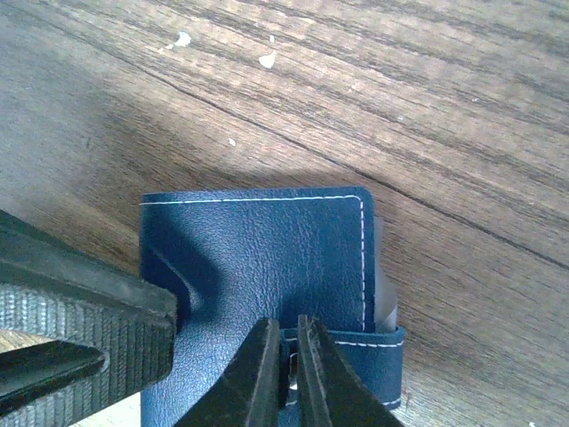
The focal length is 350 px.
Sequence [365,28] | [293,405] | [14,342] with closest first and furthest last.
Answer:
[293,405] → [365,28] → [14,342]

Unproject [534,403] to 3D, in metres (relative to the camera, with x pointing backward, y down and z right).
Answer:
(-0.104, 0.058, 0.076)

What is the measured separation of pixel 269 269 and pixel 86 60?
0.109 metres

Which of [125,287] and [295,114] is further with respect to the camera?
[295,114]

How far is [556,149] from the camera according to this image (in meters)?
0.103

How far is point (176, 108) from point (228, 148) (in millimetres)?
25

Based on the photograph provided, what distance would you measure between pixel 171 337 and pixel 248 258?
31 millimetres

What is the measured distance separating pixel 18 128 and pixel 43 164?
0.062 feet

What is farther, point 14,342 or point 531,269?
point 14,342

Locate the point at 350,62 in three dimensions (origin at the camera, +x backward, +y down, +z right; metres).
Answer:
(-0.115, -0.050, 0.023)

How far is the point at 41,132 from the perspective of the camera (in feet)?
0.449

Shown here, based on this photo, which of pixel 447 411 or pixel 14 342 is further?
pixel 14 342

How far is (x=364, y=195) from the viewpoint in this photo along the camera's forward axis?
9.9 centimetres

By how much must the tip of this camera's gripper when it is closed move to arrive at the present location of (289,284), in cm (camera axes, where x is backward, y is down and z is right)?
(-0.6, -1.4, 0.0)

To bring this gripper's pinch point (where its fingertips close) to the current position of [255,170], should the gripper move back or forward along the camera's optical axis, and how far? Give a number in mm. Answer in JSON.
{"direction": "forward", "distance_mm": 25}

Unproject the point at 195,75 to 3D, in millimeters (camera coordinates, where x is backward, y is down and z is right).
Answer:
(-125, -50, -32)

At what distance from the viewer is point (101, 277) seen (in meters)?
0.094

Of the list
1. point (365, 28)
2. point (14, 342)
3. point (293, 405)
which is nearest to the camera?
point (293, 405)

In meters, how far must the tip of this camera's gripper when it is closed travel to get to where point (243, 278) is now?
0.022

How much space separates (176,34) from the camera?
12.6 centimetres

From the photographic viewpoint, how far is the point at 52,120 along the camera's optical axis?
0.136 metres

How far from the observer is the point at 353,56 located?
11.5cm

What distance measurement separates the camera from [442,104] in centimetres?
10.9

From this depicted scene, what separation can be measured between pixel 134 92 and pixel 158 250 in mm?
62

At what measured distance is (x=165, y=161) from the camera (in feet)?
0.416

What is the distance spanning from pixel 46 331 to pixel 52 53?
11.7 centimetres

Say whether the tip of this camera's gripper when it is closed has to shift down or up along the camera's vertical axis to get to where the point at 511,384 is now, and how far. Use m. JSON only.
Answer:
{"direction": "down", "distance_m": 0.018}
